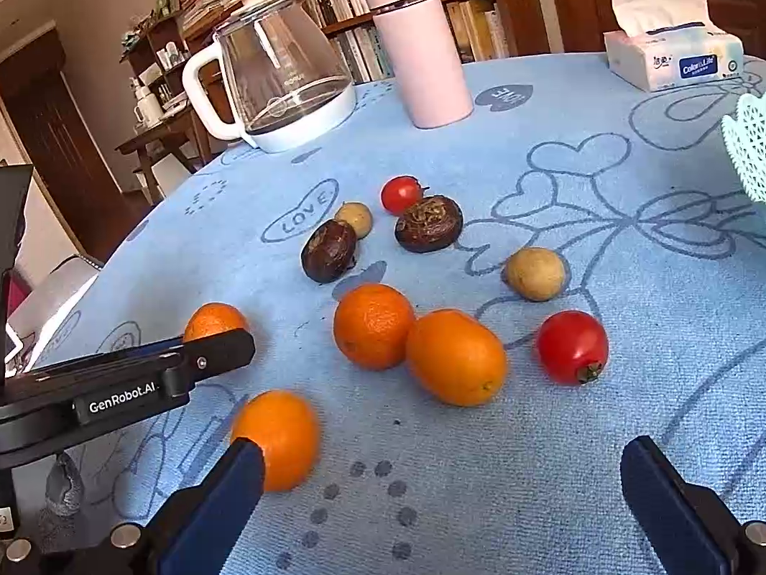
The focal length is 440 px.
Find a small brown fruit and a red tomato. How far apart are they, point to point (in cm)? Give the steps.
Small brown fruit: pixel (429, 224), depth: about 25.0 cm
Red tomato: pixel (569, 341), depth: about 16.1 cm
Offset in the image plane: about 8.3 cm
Depth offset = 25.0 - 16.1 = 8.9 cm
Straight-line distance = sqrt(offset in the image plane^2 + depth offset^2) = sqrt(8.3^2 + 8.9^2) = 12.2 cm
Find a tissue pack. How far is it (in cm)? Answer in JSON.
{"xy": [668, 43], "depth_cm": 31.2}
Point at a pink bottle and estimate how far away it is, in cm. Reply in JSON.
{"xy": [405, 3], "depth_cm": 31.0}
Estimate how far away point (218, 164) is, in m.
0.51
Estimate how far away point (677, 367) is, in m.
0.16
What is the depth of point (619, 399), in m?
0.16
